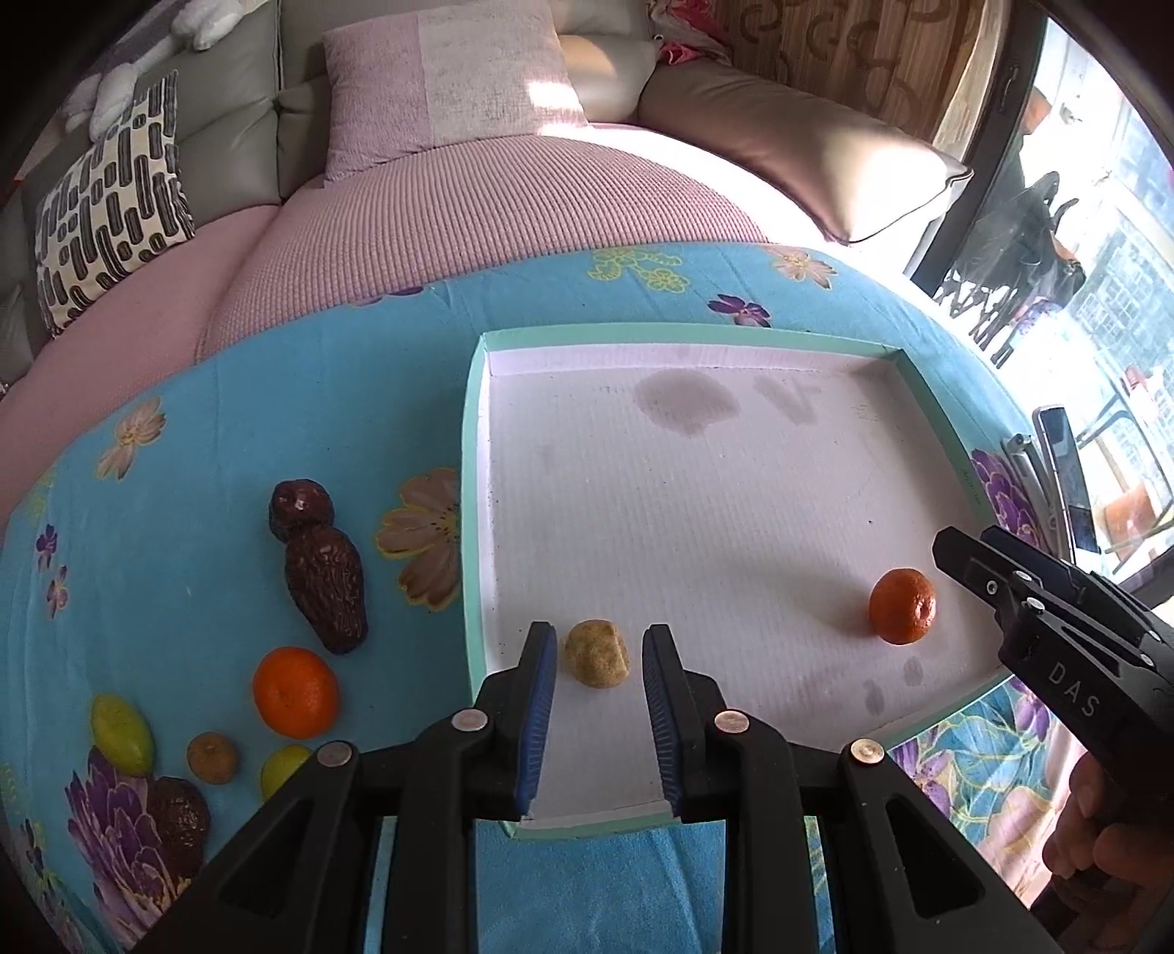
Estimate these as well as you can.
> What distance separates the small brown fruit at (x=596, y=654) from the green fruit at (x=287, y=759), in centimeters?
That's roughly 12.9 centimeters.
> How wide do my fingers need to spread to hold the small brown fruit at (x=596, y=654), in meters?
0.022 meters
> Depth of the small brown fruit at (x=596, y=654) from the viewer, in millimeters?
It's 156 millimeters away.
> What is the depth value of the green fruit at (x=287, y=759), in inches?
It's 4.8 inches away.
